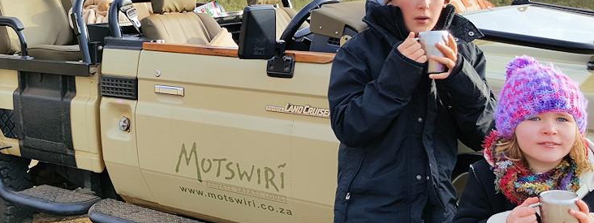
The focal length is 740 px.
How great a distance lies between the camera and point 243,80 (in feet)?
11.7

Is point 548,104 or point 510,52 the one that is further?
point 510,52

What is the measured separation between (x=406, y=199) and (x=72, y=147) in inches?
99.4

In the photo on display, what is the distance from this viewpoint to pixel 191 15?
198 inches

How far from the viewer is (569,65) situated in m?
3.26

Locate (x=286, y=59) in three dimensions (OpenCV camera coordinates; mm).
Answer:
(-51, -238, 3394)

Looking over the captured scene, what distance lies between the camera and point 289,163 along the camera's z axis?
3.42 metres

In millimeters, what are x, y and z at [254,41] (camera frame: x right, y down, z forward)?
(-201, -329, 3476)

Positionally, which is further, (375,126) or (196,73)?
(196,73)

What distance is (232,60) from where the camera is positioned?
364 centimetres

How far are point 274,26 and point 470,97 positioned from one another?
1.40m

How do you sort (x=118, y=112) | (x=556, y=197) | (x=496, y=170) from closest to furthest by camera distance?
(x=556, y=197)
(x=496, y=170)
(x=118, y=112)

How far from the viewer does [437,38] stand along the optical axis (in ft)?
7.12

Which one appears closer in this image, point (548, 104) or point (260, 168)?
point (548, 104)

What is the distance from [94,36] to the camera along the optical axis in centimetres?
432

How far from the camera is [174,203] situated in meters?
4.04

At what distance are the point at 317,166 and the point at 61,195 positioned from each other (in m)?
1.91

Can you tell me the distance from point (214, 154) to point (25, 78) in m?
1.61

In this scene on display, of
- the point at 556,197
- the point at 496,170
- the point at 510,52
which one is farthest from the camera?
the point at 510,52

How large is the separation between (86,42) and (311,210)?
1.71m

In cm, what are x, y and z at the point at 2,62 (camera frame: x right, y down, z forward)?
(-187, -31, 459)

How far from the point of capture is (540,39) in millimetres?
3433

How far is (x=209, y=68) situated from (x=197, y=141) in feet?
1.24
